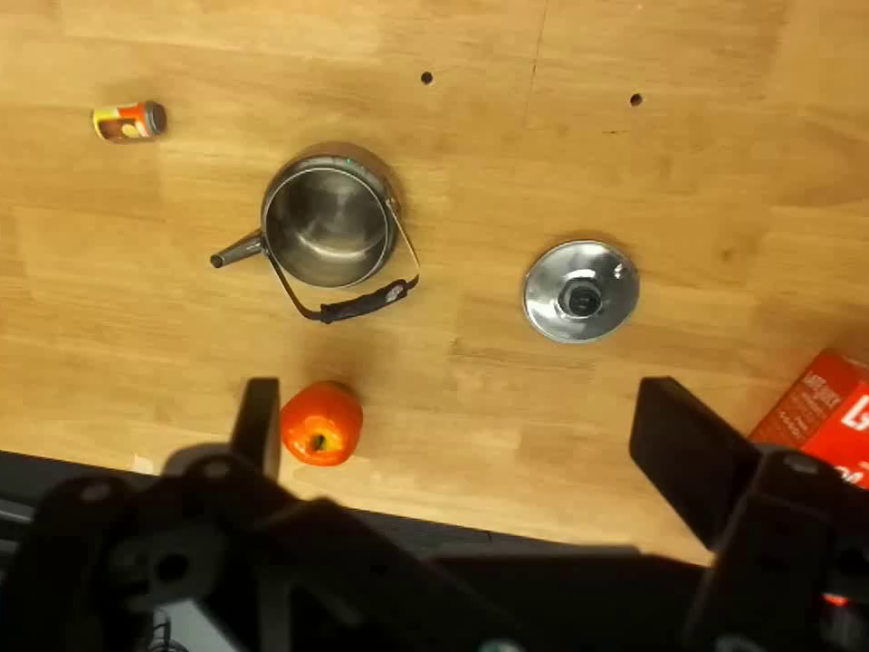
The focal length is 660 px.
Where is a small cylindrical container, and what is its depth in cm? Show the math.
Pixel: (129, 122)
Edges: (94, 126), (166, 118)
Size in the image = sqrt((166 - 94)**2 + (126 - 118)**2) = 72 px
True size ~ 6.1 cm
Depth = focal length * true size / size in the image = 660 * 6.1 / 72 = 55.9 cm
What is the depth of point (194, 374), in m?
0.691
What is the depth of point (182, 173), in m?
0.595
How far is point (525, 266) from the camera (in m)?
0.581
